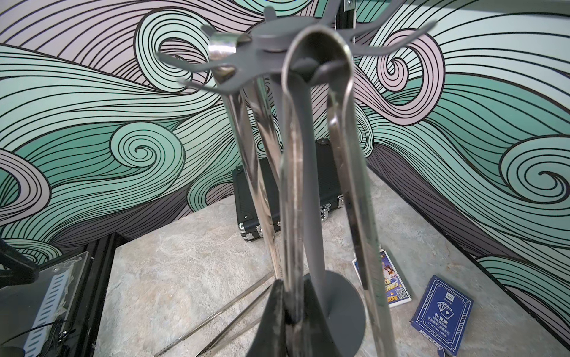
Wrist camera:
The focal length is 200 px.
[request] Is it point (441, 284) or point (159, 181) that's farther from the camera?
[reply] point (159, 181)
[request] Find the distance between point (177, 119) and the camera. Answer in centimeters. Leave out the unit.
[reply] 48.0
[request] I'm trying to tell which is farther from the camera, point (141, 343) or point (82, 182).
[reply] point (82, 182)
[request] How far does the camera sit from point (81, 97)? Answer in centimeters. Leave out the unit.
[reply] 38.8
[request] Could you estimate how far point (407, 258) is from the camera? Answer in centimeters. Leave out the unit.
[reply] 41.1
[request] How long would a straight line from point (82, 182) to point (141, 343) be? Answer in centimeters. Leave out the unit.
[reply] 36.3
